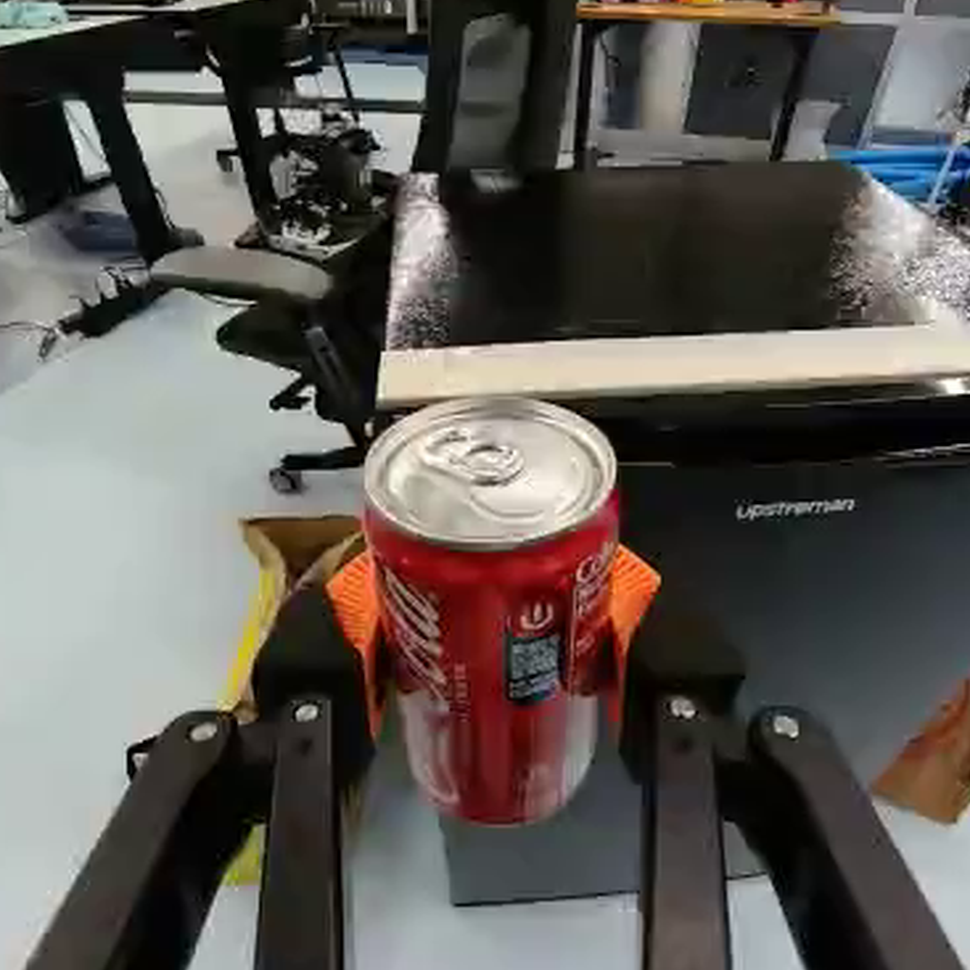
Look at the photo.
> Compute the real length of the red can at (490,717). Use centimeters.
11.6 cm
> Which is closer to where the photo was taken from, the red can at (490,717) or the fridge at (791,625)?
the red can
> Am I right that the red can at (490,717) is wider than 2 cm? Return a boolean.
true
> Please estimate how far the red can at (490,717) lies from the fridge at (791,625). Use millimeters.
383 mm
